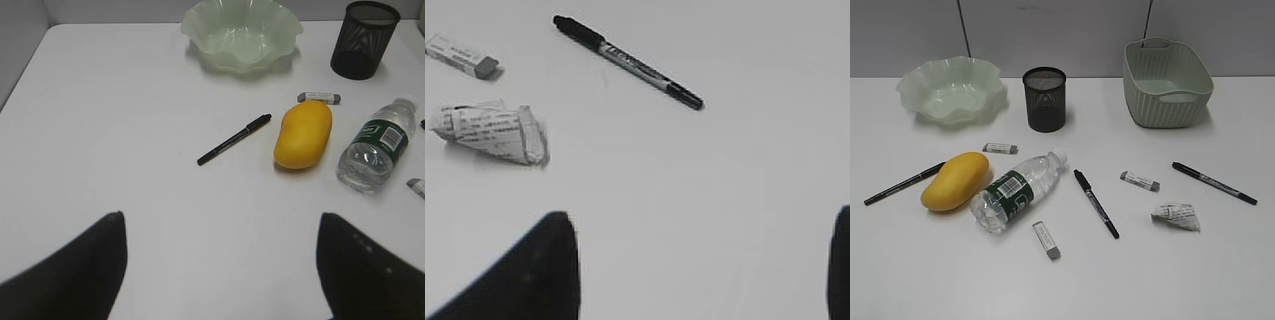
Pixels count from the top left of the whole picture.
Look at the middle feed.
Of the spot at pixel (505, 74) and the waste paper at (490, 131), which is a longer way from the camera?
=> spot at pixel (505, 74)
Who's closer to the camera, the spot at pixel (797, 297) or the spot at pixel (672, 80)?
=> spot at pixel (797, 297)
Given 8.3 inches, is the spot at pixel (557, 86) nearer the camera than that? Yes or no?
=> No
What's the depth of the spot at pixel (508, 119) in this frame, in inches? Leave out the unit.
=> 15.8
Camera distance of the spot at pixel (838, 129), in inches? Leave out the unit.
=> 16.5
